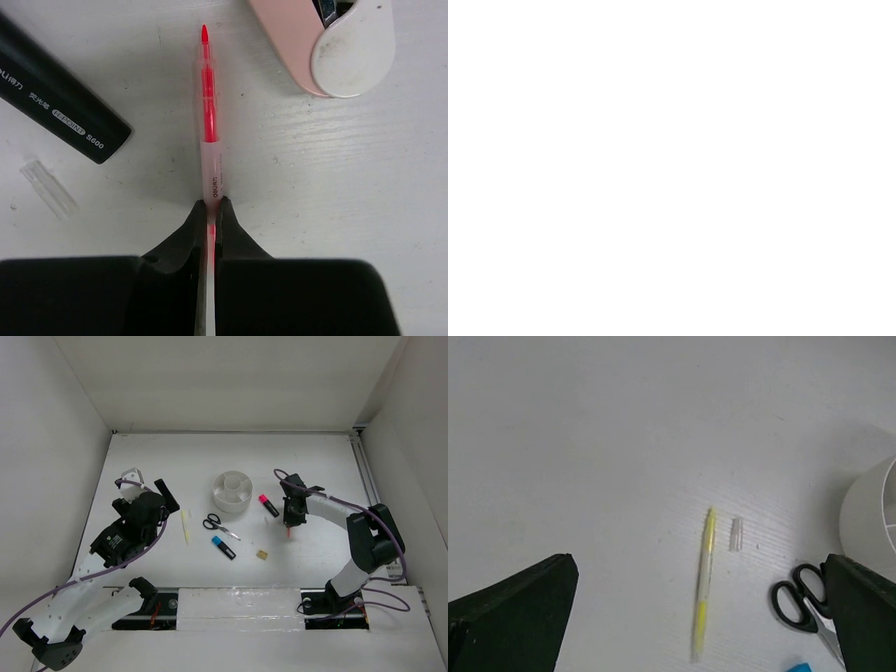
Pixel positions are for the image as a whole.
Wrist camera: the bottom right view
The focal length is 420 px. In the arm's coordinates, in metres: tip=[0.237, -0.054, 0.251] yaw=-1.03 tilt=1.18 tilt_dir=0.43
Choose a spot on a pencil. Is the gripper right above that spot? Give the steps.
Pencil: at (704, 585)
Going straight down, the gripper lands at: (639, 607)
Error right in the picture ≈ 0.060 m
Error up in the picture ≈ 0.021 m
Picture right, in the arm's axes = (cos(yaw), sin(yaw)) = (cos(-1.03), sin(-1.03)) = (0.515, -0.857)
Picture up, in the arm's axes = (-sin(yaw), cos(yaw)) = (0.857, 0.515)
Move = error right × picture right + error up × picture up = 0.060 × (0.515, -0.857) + 0.021 × (0.857, 0.515) = (0.049, -0.041) m
Target = tip + move = (0.237, -0.054) + (0.049, -0.041) = (0.286, -0.095) m
Length of the move = √(0.049² + (-0.041)²) = 0.064 m
Lined up (within 0.02 m)? 0.064 ≥ 0.02, so no
